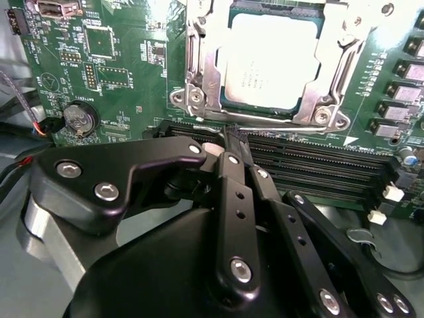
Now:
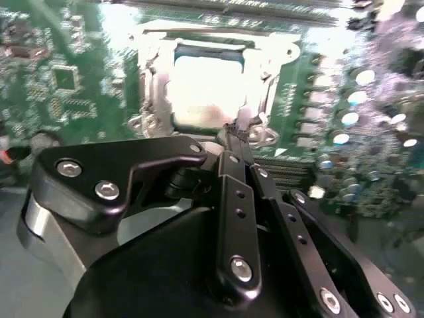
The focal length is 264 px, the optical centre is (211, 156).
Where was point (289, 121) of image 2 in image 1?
[368, 103]
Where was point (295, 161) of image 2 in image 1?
[368, 153]
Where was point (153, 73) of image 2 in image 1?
[202, 36]
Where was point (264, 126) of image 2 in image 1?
[335, 108]
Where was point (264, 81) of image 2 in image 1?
[344, 48]
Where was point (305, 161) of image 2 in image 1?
[380, 154]
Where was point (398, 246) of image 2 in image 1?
out of view
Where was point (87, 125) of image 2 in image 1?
[123, 98]
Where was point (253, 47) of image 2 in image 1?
[337, 1]
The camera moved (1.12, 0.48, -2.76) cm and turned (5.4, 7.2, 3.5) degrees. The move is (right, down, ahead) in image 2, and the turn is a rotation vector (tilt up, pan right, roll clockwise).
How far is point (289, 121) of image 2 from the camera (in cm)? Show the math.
Same point in image 1: (368, 103)
Lens distortion: small
With the camera's turn undone = (368, 103) rotated by (-5.4, -7.2, -3.5) degrees = (322, 123)
Disparity in x = 322 − 289 = 33 px
Pixels from centre = 322 − 211 = 111 px
Depth = (focal length × move right − pixels from centre × move ahead) / disparity = (264 × 1.12 − 111 × (-2.76)) / 33 = (295.68 − (-306.36)) / 33 = 602.04 / 33 = 18.2 cm
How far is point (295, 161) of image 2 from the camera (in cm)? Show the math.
Same point in image 1: (368, 153)
Lens distortion: small
With the camera's turn undone = (368, 153) rotated by (-5.4, -7.2, -3.5) degrees = (327, 169)
Disparity in x = 327 − 295 = 32 px
Pixels from centre = 327 − 211 = 116 px
Depth = (focal length × move right − pixels from centre × move ahead) / disparity = (264 × 1.12 − 116 × (-2.76)) / 32 = (295.68 − (-320.16)) / 32 = 615.84 / 32 = 19.2 cm
